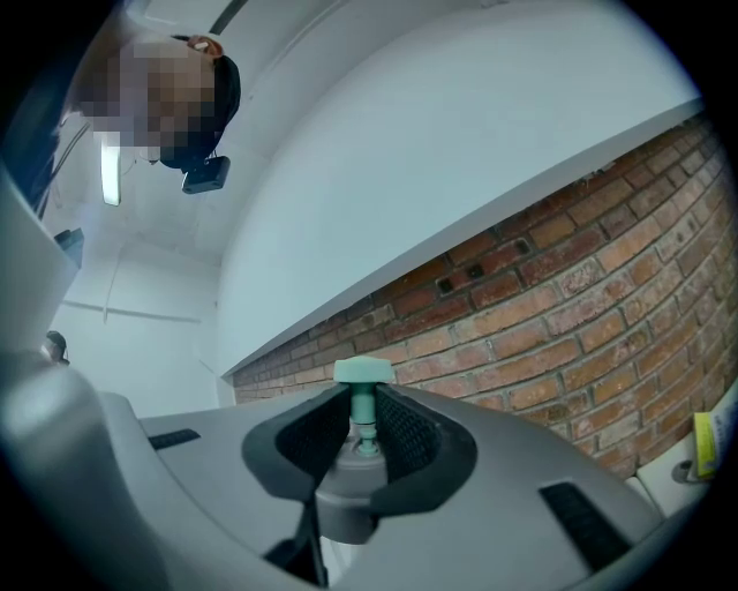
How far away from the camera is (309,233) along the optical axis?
21.21 inches

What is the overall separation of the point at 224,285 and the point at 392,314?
2.040 m

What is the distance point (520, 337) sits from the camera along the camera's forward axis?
0.912 feet

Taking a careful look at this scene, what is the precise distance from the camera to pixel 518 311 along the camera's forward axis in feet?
0.942

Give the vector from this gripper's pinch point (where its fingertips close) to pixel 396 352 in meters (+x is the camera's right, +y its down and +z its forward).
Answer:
(0.091, 0.088, 0.348)

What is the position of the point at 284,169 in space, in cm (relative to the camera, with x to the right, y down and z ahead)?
(-51.9, -84.4, 90.3)

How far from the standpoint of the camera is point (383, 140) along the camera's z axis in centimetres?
39.0

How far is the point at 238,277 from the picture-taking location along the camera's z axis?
1.170 m

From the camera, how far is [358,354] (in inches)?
21.04

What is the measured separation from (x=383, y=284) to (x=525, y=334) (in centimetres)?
33.7

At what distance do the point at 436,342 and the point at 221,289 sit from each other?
2341mm

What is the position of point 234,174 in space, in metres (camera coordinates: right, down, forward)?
(-1.289, -1.242, 1.255)

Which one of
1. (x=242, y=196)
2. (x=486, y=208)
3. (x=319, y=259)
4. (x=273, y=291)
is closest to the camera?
(x=486, y=208)

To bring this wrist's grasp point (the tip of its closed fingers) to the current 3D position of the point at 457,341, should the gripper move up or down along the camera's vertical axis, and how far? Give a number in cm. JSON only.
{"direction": "down", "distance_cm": 3.9}

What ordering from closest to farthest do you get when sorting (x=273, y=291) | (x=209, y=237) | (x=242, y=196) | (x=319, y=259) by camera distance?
(x=319, y=259)
(x=273, y=291)
(x=242, y=196)
(x=209, y=237)

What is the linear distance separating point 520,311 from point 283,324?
67.4 cm

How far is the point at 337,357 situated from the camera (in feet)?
1.940

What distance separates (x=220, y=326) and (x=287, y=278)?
161.8cm

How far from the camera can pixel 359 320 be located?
54.8 cm

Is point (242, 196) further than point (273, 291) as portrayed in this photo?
Yes

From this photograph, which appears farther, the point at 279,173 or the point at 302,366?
the point at 279,173

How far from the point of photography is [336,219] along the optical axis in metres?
0.459

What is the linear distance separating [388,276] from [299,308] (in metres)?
0.295

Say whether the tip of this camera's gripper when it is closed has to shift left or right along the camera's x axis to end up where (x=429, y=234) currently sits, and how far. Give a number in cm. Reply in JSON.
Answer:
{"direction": "right", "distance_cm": 12.1}

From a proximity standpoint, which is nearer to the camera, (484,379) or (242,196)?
(484,379)

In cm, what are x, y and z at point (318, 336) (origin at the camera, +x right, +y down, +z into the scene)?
(-18.3, 14.4, 67.0)

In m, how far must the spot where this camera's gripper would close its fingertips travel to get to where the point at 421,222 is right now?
0.298
